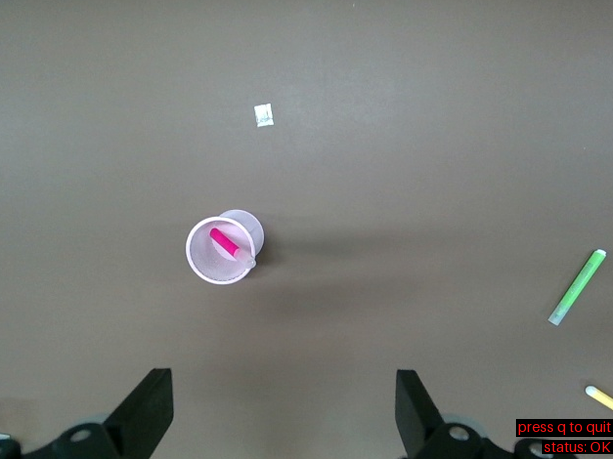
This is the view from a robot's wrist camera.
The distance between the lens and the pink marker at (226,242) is 54 cm.
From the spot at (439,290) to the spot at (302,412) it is 31 cm.
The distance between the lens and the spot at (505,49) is 52 cm.
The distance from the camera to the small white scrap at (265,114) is 55 cm.
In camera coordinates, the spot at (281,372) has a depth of 62 cm.
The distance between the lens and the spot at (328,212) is 57 cm.
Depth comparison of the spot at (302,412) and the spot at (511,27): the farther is the spot at (302,412).
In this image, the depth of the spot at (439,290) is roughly 58 cm.
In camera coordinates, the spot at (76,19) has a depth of 54 cm.
